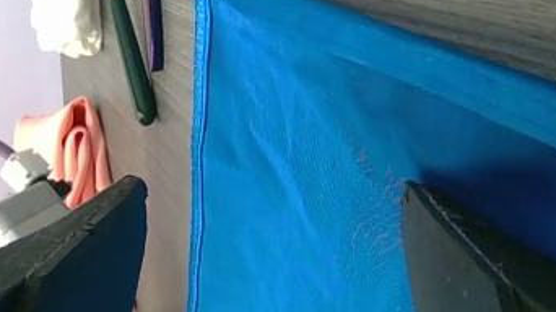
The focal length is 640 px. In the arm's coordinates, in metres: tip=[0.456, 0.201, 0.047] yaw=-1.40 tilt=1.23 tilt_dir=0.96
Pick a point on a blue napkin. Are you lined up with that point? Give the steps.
Blue napkin: pixel (325, 106)
Spot straight below the gripper: (385, 180)
Gap right in the picture: about -0.027 m
Gap up in the picture: about 0.016 m
Picture right, in the arm's axes = (cos(yaw), sin(yaw)) = (cos(-1.40), sin(-1.40)) = (0.170, -0.985)
Picture up, in the arm's axes = (-sin(yaw), cos(yaw)) = (0.985, 0.170)
Move = gap right * picture right + gap up * picture up = -0.027 * (0.170, -0.985) + 0.016 * (0.985, 0.170) = (0.011, 0.029) m
Target = tip + move = (0.456, 0.201) + (0.011, 0.029) = (0.467, 0.230) m
Distance to move = sqrt(0.011^2 + 0.029^2) = 0.031 m
Lined up (within 0.02 m)? 0.031 >= 0.02, so no
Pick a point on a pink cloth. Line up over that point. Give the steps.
Pink cloth: pixel (65, 135)
Spot straight below the gripper: (385, 180)
Gap right in the picture: about -0.422 m
Gap up in the picture: about -0.056 m (as if seen from straight overhead; perspective puts the point's pixel above the landing spot)
Picture right, in the arm's axes = (cos(yaw), sin(yaw)) = (cos(-1.40), sin(-1.40)) = (0.170, -0.985)
Picture up, in the arm's axes = (-sin(yaw), cos(yaw)) = (0.985, 0.170)
Move = gap right * picture right + gap up * picture up = -0.422 * (0.170, -0.985) + (-0.056) * (0.985, 0.170) = (-0.127, 0.406) m
Target = tip + move = (0.456, 0.201) + (-0.127, 0.406) = (0.329, 0.607) m
Distance to move = sqrt((-0.127)^2 + 0.406^2) = 0.425 m
Lined up before the move (within 0.02 m)? 0.425 >= 0.02, so no
